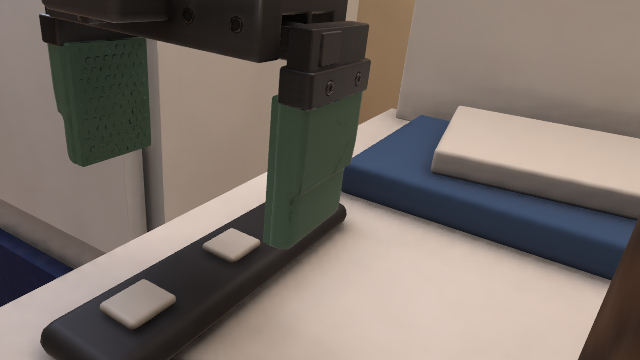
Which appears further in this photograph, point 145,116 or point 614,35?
point 614,35

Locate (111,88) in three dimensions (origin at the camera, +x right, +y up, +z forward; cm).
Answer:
(-9.0, 3.9, 20.1)

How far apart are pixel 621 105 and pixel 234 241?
372 mm

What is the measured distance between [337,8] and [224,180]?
59.6cm

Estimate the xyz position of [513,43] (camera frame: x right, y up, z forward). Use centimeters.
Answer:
(18.2, 12.9, 43.9)

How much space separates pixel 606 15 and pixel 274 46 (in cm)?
38.2

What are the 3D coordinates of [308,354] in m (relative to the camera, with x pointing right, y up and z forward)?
(-0.005, -0.071, 0.189)

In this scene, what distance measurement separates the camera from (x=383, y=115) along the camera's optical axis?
528mm

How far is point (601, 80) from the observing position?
414 mm

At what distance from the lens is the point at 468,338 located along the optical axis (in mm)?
207

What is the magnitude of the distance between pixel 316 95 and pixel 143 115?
121 millimetres

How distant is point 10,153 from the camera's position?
72.0 centimetres

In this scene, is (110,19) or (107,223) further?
(107,223)

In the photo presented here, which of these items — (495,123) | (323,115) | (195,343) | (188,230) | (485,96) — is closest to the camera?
(323,115)

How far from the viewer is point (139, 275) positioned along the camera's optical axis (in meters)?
0.203

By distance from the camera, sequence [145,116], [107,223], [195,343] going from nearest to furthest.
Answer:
[195,343]
[145,116]
[107,223]

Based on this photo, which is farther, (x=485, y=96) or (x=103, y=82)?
(x=485, y=96)

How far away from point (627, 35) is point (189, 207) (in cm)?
55.5

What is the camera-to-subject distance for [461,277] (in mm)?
250

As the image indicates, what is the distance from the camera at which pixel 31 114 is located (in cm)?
65.7

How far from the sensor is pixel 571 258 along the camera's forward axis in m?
0.265

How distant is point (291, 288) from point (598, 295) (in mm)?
163

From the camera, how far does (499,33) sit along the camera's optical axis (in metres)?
0.443
